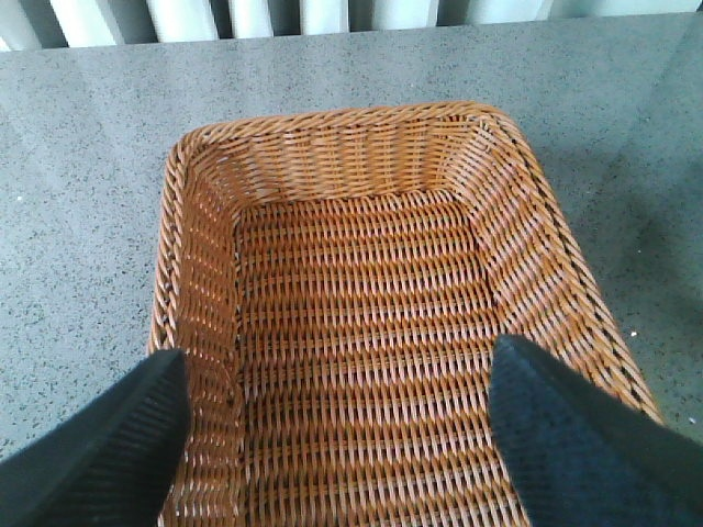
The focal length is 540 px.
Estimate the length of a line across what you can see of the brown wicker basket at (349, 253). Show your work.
Real span ≈ 24.2 cm
Edges: (150, 339), (603, 304)
Span in the image = √((603 - 150)² + (339 - 304)²) = 454 px
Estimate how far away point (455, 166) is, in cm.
40.8
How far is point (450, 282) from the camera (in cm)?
36.9
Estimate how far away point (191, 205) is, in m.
0.351
